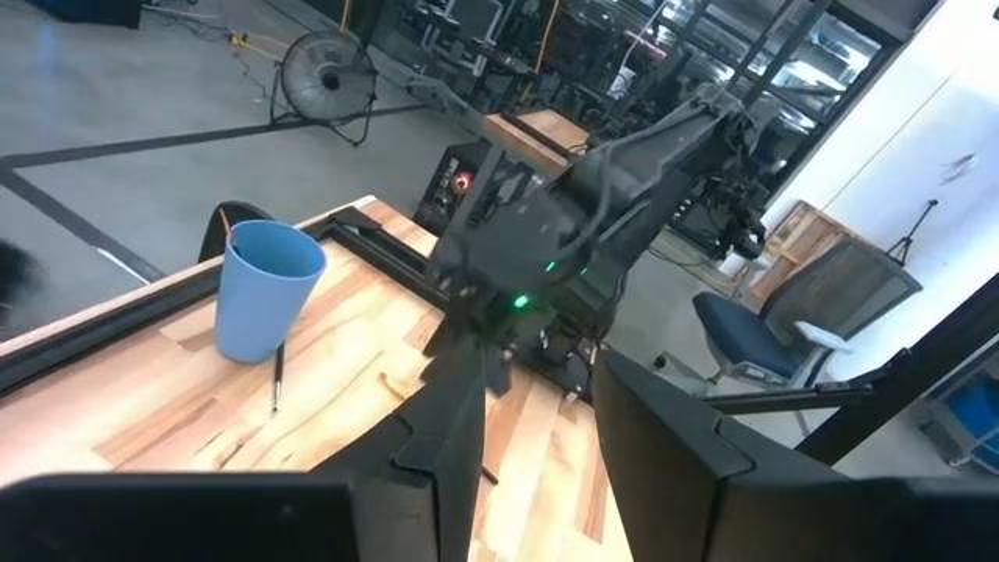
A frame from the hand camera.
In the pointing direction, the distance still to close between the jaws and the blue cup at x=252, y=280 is 29.9cm.
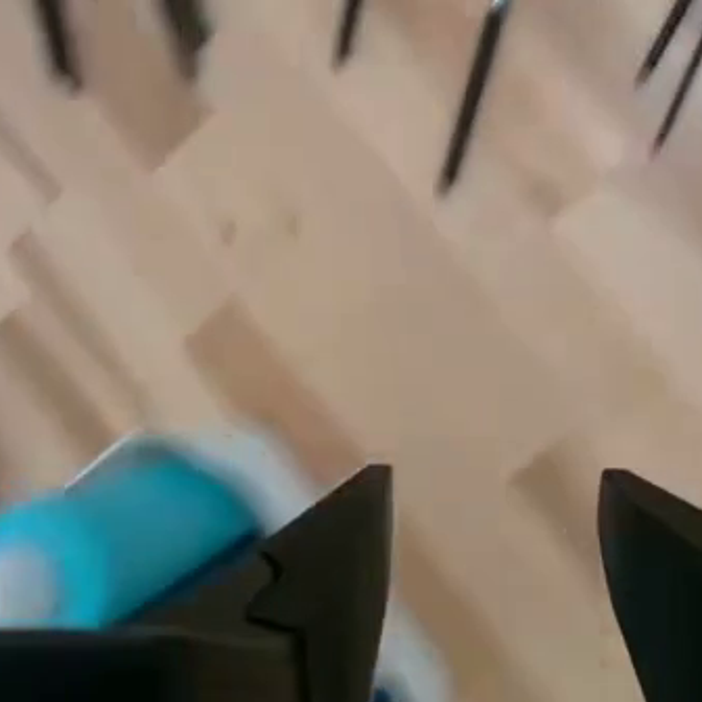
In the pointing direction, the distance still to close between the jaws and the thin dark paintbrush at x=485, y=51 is 23.7cm.
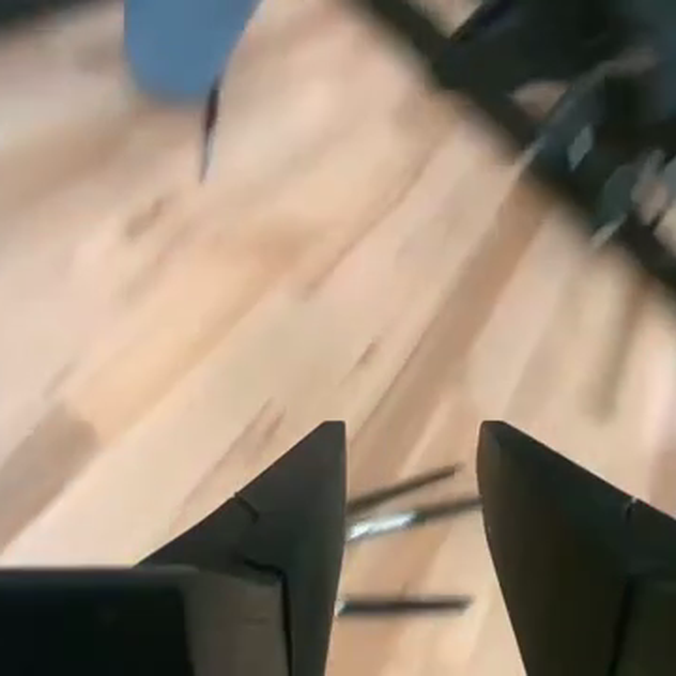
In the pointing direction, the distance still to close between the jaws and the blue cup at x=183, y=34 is 30.0cm.
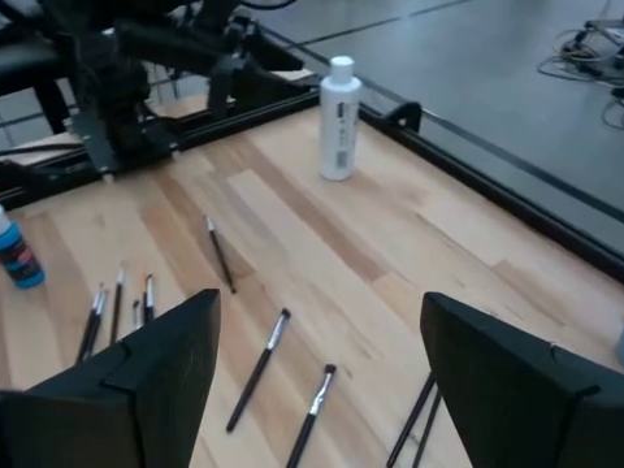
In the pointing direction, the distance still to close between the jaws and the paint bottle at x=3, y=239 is 30.7cm.
